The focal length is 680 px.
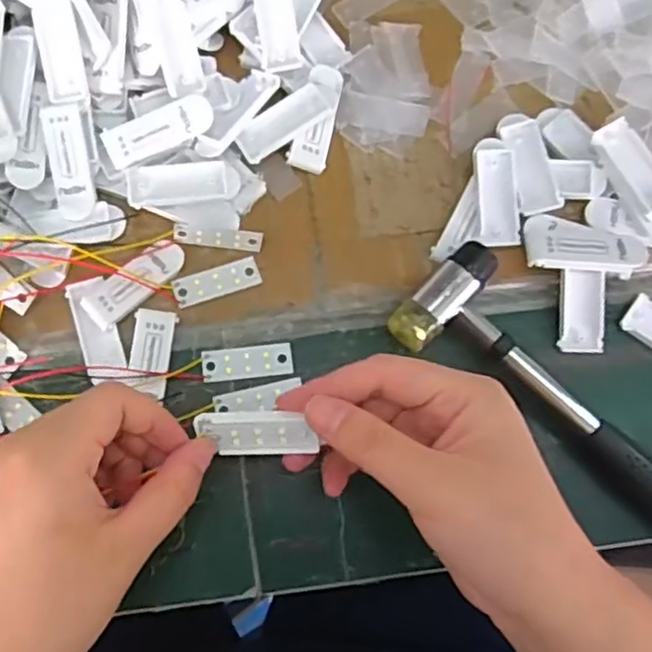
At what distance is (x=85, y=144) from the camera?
0.338 meters

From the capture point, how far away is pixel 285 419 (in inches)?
11.07

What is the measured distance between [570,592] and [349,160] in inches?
9.32

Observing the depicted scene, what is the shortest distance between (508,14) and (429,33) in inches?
1.74

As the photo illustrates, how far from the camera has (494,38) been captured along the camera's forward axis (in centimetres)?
39.1

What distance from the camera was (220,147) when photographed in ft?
1.170

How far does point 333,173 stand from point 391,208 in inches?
1.46

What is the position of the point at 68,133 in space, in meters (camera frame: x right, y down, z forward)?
(-0.131, -0.097, 0.332)

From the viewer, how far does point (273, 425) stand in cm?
28.2

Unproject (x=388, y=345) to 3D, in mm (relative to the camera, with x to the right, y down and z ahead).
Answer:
(31, 10, 362)

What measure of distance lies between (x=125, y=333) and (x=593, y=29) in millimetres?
302

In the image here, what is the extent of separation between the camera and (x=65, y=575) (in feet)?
0.734

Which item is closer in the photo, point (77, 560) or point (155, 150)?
point (77, 560)

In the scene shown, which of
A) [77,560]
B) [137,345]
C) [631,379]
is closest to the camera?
[77,560]

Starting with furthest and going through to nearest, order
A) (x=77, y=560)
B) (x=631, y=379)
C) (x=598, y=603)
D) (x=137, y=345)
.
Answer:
(x=631, y=379), (x=137, y=345), (x=598, y=603), (x=77, y=560)

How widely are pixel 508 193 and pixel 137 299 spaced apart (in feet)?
0.660

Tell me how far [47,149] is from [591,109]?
29.8 centimetres

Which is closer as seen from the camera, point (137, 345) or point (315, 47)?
point (137, 345)

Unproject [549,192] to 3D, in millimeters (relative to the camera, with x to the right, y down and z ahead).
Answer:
(115, -69, 379)

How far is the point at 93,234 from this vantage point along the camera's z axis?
336mm

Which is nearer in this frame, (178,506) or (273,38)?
(178,506)

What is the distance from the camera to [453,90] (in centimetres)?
39.4

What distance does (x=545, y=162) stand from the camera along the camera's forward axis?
0.382 meters
